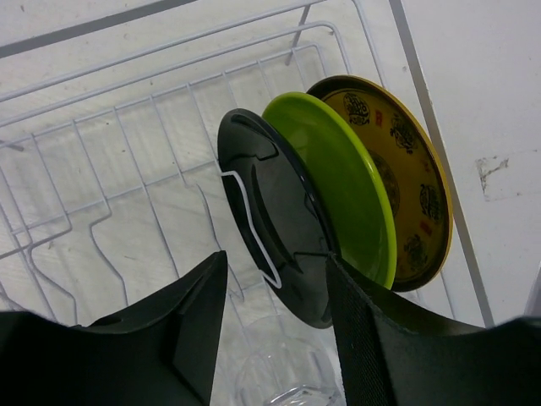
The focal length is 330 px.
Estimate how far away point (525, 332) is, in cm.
3.5
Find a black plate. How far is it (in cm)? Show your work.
Pixel: (290, 219)
Edges: (239, 109), (330, 325)
Size in the image = √((330 − 239)² + (325 − 109)²) = 234 px
True size ≈ 13.3 cm
Depth = focal length × true size ÷ size in the image = 330 × 13.3 ÷ 234 = 18.8 cm
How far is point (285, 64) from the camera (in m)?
0.286
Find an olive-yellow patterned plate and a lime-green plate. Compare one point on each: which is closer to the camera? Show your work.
Olive-yellow patterned plate: pixel (397, 143), depth ≈ 19.4 cm
Lime-green plate: pixel (339, 162), depth ≈ 16.7 cm
Depths: 16.7 < 19.4
Closer: lime-green plate
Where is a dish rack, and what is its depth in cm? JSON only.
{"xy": [113, 203], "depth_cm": 27.5}
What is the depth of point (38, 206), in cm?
26.6
